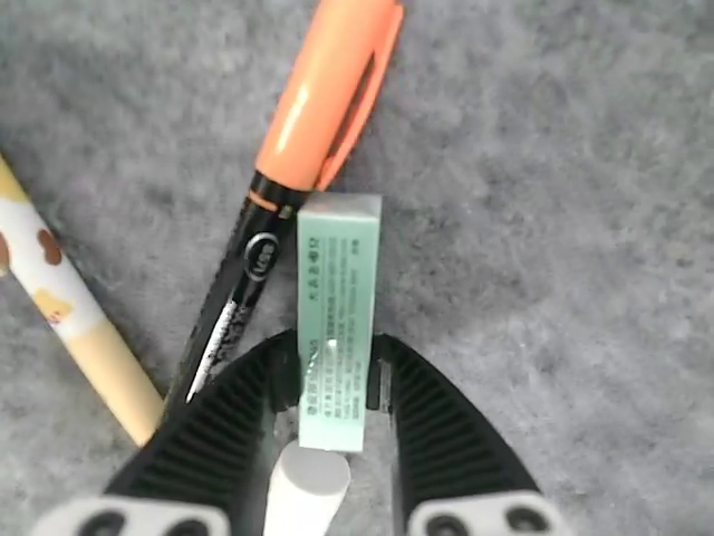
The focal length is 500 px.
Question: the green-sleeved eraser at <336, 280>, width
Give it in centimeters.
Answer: ~1.7 cm

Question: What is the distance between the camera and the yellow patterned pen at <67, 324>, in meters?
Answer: ~0.121 m

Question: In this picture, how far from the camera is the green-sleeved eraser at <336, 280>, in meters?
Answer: ~0.109 m

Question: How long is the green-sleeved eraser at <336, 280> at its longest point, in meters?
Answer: ~0.061 m

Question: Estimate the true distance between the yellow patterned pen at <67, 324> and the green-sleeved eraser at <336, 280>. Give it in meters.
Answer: ~0.067 m

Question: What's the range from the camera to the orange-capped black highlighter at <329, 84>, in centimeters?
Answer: ~9.6 cm

